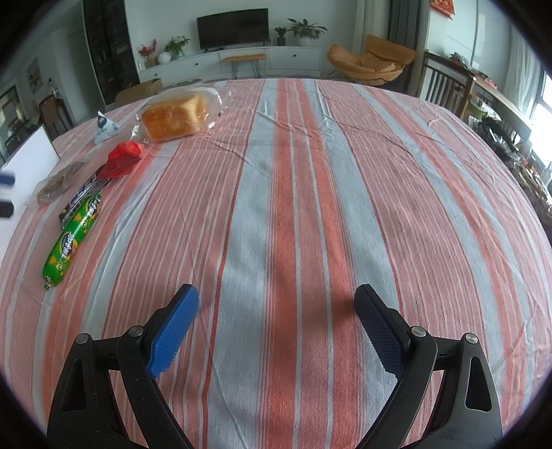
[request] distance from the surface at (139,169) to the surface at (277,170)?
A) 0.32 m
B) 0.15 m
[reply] B
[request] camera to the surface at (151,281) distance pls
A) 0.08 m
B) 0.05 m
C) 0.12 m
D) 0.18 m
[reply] C
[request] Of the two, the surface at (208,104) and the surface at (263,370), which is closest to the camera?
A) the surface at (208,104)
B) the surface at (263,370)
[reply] B
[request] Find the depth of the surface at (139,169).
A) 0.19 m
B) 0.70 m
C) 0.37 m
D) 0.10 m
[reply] A
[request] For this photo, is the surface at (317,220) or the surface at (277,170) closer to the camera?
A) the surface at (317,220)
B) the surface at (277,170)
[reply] A
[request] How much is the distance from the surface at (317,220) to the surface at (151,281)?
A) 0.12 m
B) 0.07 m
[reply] A
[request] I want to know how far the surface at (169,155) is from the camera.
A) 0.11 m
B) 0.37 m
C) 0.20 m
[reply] C
